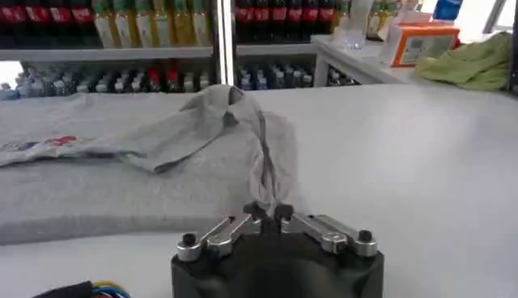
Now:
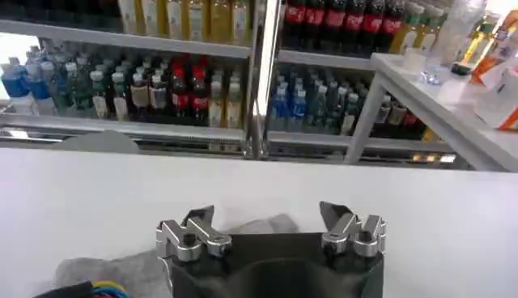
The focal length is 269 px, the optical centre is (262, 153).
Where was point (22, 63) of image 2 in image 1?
[12, 88]
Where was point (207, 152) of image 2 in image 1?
hidden
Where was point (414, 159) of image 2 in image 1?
hidden
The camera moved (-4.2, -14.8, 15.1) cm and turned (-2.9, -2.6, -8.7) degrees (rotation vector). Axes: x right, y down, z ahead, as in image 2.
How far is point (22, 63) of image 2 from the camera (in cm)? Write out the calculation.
Match in image 1: (12, 88)
Lens distortion: small
Without the rotation = (12, 88) rotated by (2.9, 2.6, 8.7) degrees = (43, 41)
Disparity in y = 41 - 63 = -22 px
Pixels from centre = 41 - 153 = -112 px
Depth = (focal length · move down - pixels from centre · move ahead) / disparity = (269 · (-14.8) - (-112) · 15.1) / (-22) = (-3981.2 - (-1691.2)) / (-22) = -2290 / (-22) = 104.1 cm
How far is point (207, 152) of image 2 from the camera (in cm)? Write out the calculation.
Match in image 1: hidden, so can't triangulate
Depth by eye ≈ 110.6 cm
